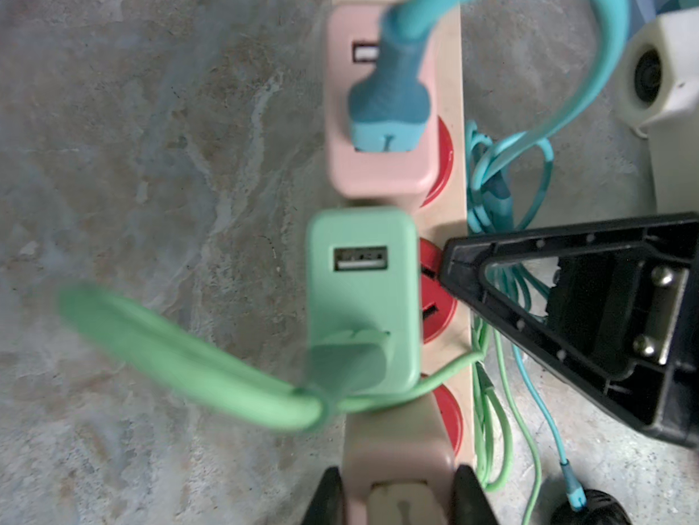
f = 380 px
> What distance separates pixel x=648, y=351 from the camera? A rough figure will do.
11 centimetres
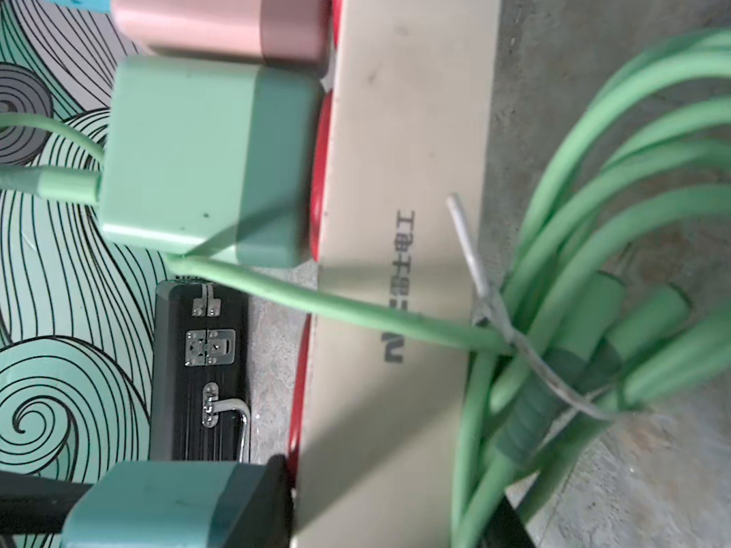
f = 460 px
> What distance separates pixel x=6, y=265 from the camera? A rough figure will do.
52 centimetres
